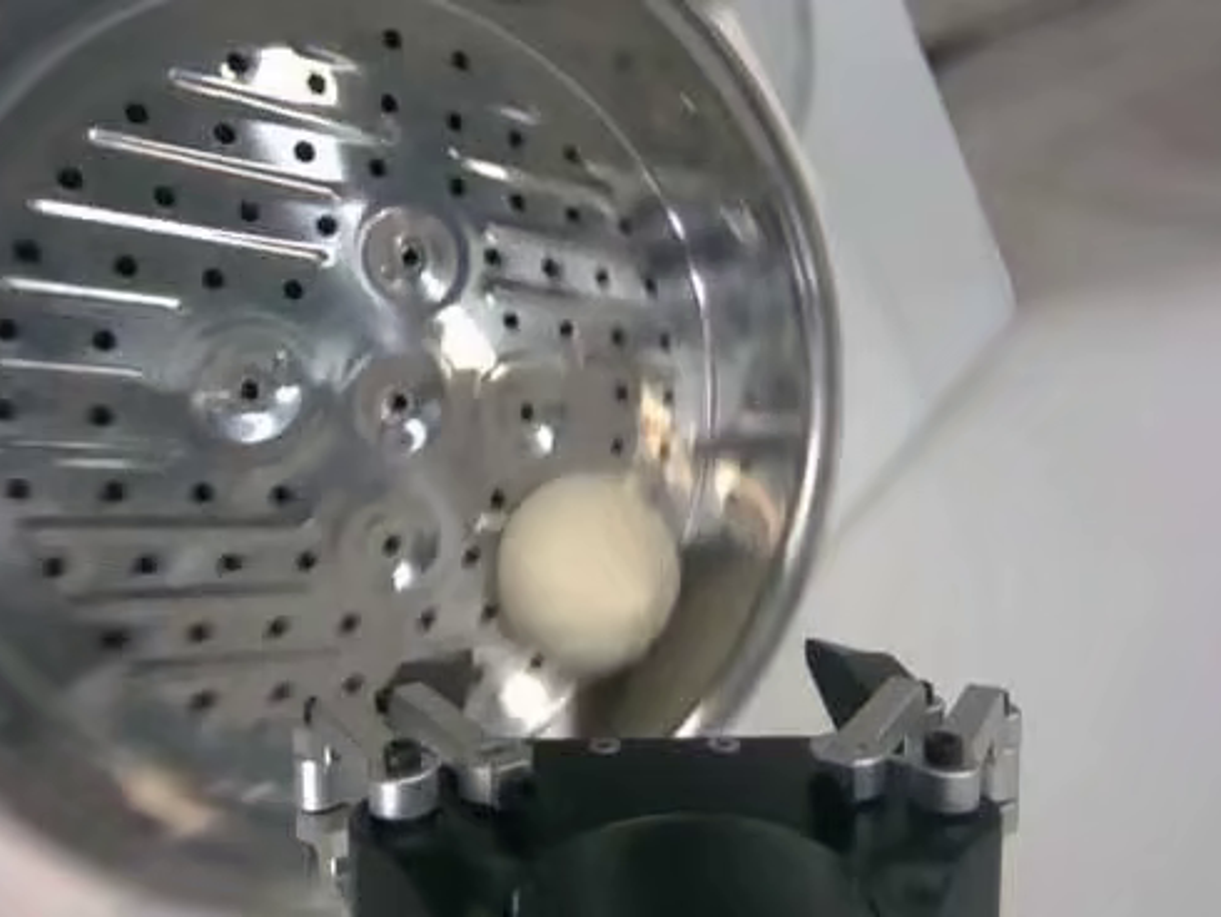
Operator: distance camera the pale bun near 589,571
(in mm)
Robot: Depth: 300 millimetres.
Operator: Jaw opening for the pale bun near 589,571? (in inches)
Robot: Somewhere near 2.7 inches.
